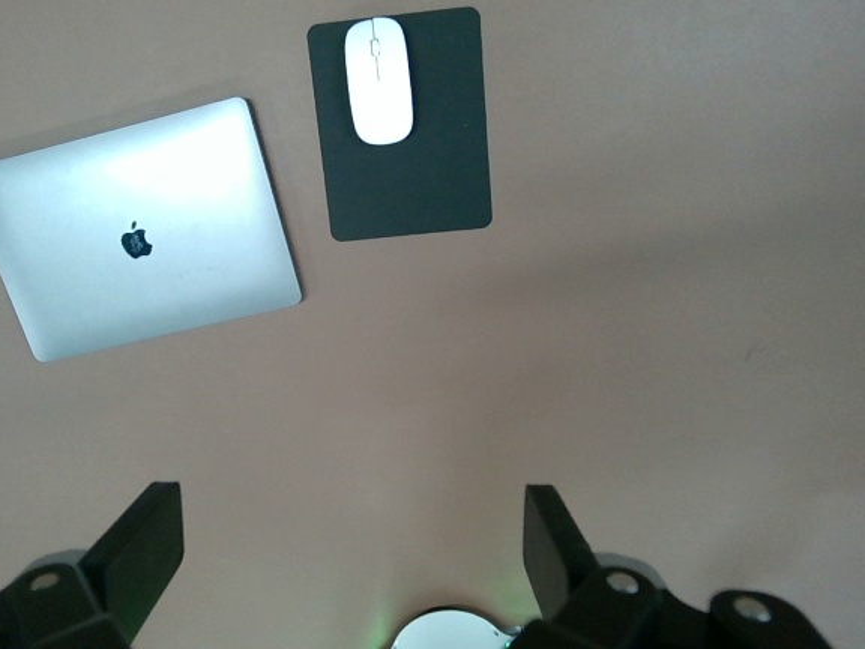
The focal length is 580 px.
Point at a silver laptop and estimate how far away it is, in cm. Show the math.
Pixel: (138, 232)
Edge pixels: (0, 272), (274, 198)
Size in the image = √((274 - 0)² + (272 - 198)²) = 284 px
Physical size ≈ 30.7 cm
Distance = focal length · physical size / size in the image = 580 · 30.7 / 284 = 62.7 cm
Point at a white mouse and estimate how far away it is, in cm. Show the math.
Pixel: (376, 48)
Edge pixels: (372, 18), (385, 145)
Size in the image = √((385 - 372)² + (145 - 18)²) = 128 px
Physical size ≈ 11.4 cm
Distance = focal length · physical size / size in the image = 580 · 11.4 / 128 = 51.7 cm
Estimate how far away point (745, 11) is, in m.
0.539
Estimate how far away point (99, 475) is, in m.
0.675
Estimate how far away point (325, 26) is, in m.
0.551
